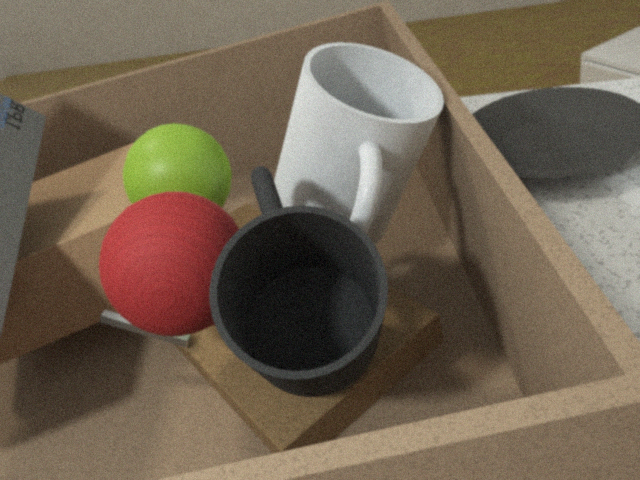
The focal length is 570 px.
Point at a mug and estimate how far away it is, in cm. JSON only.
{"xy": [299, 295], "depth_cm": 30.1}
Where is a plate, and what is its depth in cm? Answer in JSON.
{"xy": [562, 130], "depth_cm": 46.7}
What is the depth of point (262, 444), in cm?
30.1
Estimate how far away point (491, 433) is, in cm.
14.8
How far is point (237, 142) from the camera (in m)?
0.520
